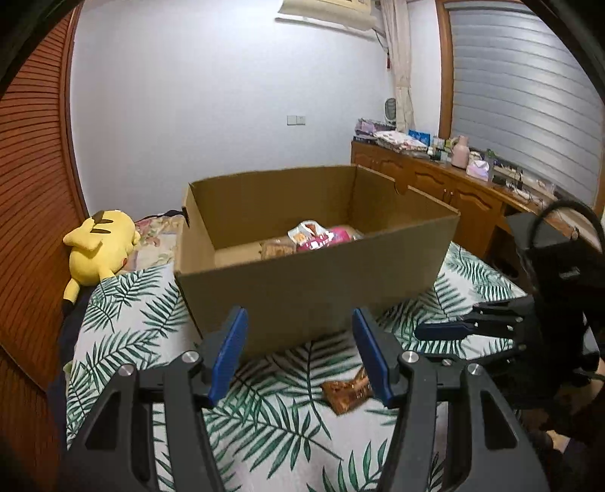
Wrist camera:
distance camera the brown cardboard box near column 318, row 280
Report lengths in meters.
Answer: Looks like 0.181 m.
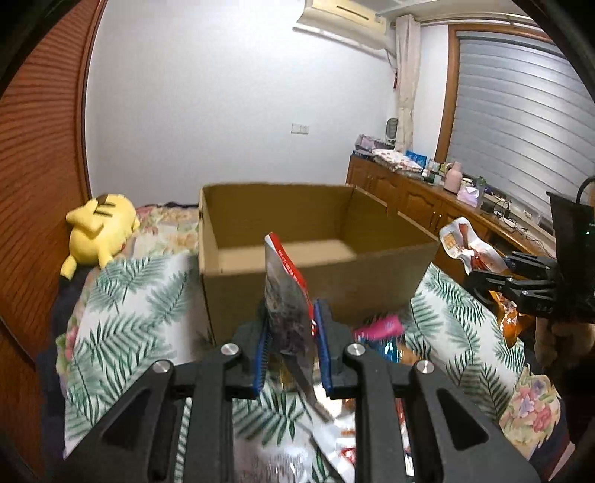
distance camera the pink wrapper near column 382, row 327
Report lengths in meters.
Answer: Looks like 0.264 m.
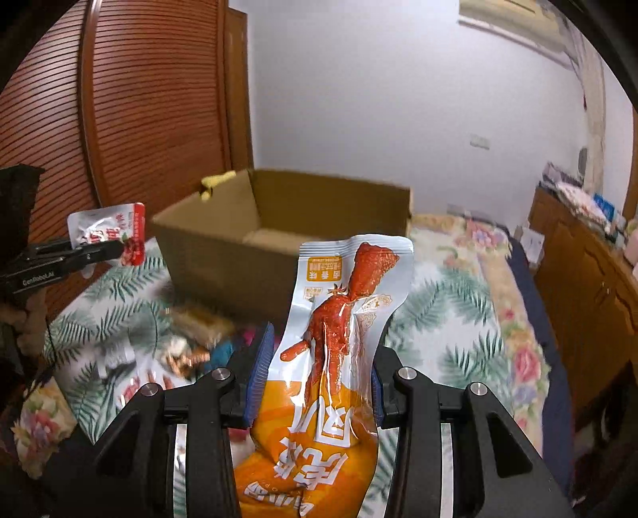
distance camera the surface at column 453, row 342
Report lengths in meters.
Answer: Looks like 0.256 m.
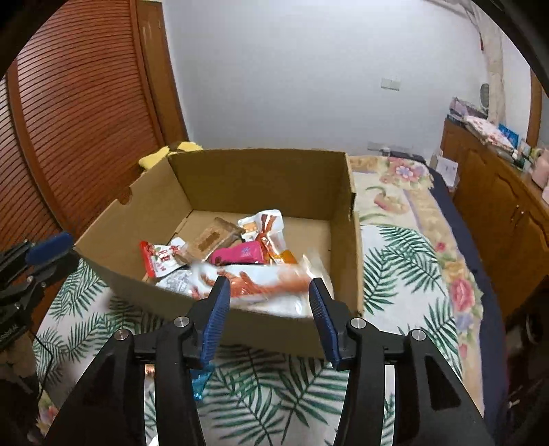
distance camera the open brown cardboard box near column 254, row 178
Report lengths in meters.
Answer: Looks like 0.327 m.
